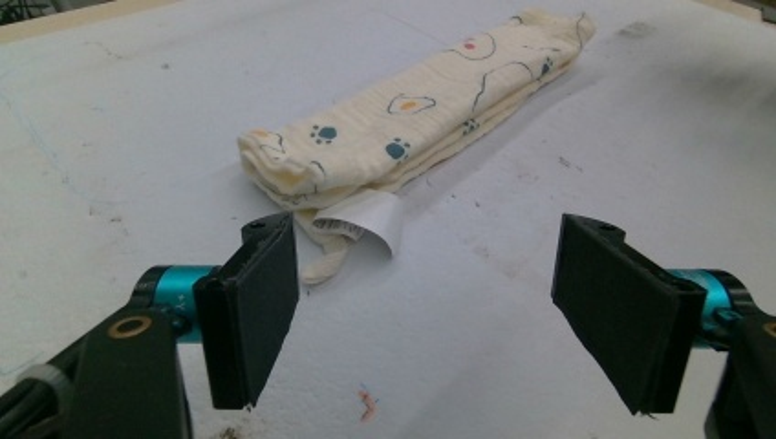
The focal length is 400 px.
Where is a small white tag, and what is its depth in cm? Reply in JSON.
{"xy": [370, 213], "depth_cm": 18.7}
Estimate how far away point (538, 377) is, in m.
0.160
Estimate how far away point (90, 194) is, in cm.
20.3
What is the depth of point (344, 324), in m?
0.168
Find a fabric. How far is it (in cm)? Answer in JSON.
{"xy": [366, 143], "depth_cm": 20.6}
